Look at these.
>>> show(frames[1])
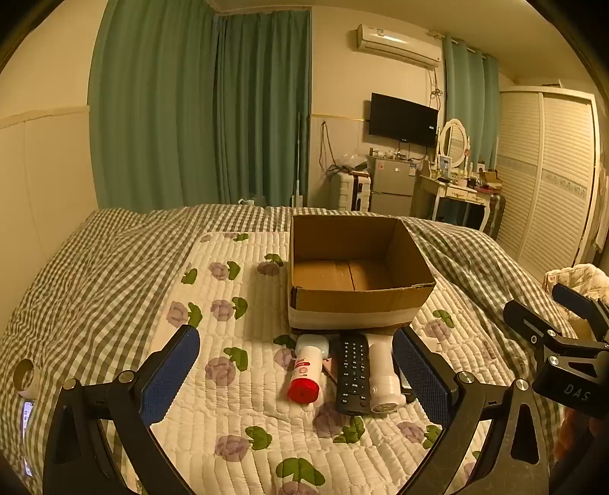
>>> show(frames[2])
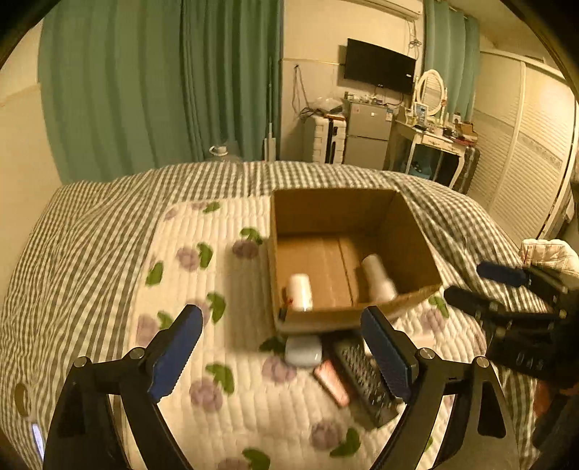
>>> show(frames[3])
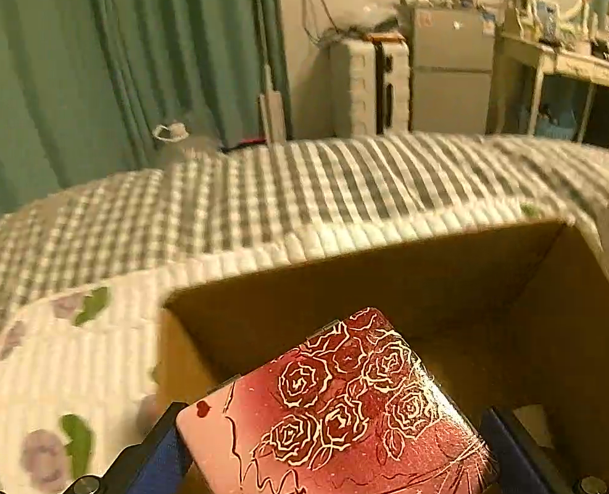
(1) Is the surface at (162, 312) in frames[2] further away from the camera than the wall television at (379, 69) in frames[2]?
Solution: no
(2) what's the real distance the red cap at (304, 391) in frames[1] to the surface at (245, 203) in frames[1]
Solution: 158.7 centimetres
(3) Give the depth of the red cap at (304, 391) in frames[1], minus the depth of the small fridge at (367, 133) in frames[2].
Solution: -132.4 centimetres
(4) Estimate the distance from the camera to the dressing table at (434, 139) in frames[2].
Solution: 145.0 centimetres
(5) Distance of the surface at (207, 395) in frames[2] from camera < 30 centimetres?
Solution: yes
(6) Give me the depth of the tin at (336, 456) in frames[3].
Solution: 7.7 centimetres
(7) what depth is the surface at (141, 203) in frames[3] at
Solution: 38.6 centimetres
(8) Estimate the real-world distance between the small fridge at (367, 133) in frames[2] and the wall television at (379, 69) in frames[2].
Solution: 71.3 centimetres
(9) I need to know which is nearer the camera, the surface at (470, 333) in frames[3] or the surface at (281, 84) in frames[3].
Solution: the surface at (470, 333) in frames[3]
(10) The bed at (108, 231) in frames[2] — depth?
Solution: 33.7 centimetres
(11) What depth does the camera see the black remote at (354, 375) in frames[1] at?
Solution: 25.5 centimetres
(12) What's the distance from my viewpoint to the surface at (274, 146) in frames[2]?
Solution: 201.2 centimetres
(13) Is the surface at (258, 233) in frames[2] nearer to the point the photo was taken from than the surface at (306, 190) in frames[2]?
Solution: no
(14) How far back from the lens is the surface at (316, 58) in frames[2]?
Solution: 141.0 centimetres
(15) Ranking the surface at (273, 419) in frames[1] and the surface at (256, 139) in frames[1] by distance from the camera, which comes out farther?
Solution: the surface at (256, 139) in frames[1]
